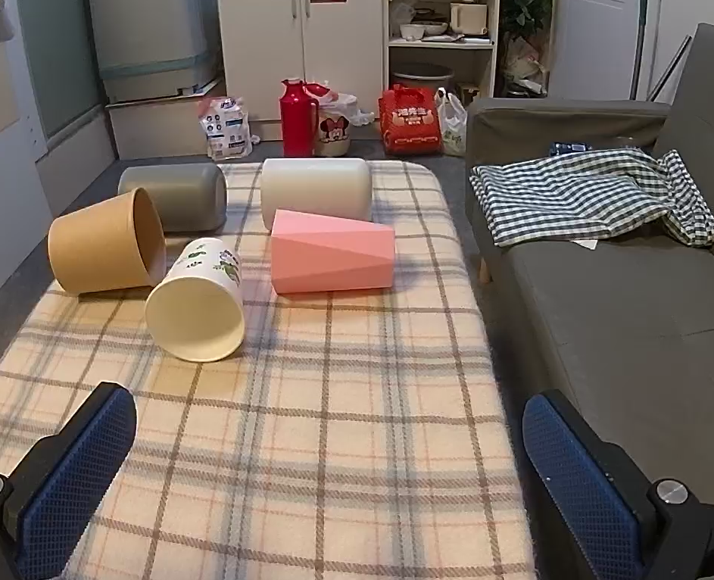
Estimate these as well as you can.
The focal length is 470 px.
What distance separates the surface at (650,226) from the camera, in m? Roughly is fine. 0.8 m.
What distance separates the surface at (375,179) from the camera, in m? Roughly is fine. 0.6 m.
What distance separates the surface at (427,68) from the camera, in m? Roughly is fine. 2.0 m.
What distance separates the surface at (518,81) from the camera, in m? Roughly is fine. 2.1 m.
